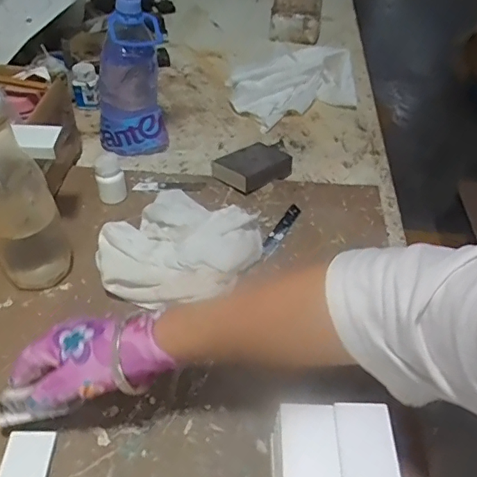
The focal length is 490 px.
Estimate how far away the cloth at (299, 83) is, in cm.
85.2
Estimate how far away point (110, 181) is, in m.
0.642
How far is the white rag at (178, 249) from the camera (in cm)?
59.0
